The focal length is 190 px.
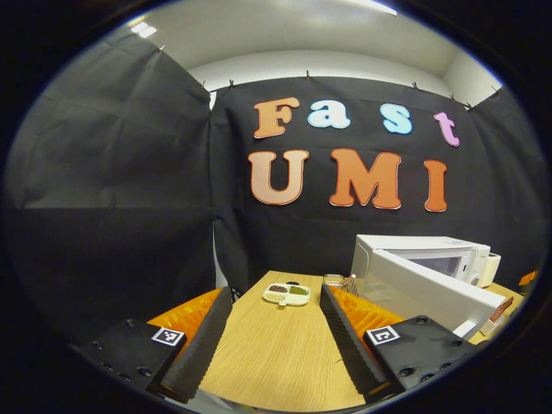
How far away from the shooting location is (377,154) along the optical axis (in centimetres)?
80.2

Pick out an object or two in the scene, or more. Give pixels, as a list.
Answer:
- bench [279, 351]

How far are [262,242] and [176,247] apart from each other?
0.461m

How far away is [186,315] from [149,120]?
2.930 feet

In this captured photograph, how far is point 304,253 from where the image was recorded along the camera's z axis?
0.910 meters

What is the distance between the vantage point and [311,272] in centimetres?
90.1

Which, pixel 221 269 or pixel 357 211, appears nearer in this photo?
pixel 357 211

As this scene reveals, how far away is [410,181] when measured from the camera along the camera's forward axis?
75.5 cm

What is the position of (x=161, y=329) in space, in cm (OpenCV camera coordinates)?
(-6.1, 7.4, 6.2)

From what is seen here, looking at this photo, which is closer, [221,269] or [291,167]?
[291,167]

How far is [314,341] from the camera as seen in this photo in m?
0.320

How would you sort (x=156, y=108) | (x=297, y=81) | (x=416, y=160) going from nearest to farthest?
(x=156, y=108), (x=416, y=160), (x=297, y=81)

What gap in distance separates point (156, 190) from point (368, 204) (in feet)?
3.196

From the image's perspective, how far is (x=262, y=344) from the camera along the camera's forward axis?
310 millimetres

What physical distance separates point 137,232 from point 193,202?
0.402m

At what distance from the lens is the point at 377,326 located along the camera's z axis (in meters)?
0.075

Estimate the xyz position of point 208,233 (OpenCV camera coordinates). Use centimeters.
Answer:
(-40.0, 17.5, 102.8)

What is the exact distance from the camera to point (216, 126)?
1.093 m
